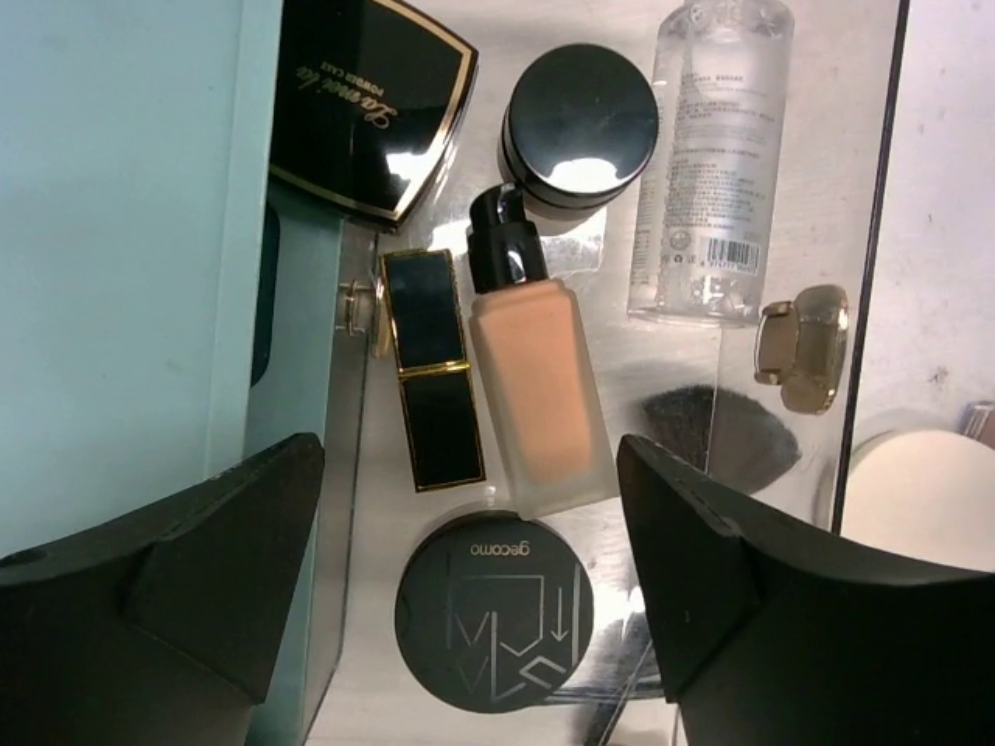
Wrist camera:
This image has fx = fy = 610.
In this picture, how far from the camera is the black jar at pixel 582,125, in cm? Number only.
17.7
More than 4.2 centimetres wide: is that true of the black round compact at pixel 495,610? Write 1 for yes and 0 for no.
1
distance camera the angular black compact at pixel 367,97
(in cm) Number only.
18.3
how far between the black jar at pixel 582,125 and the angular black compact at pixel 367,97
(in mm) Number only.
65
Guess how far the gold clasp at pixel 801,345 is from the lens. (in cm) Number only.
17.3
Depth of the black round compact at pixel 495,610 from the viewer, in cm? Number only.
18.5
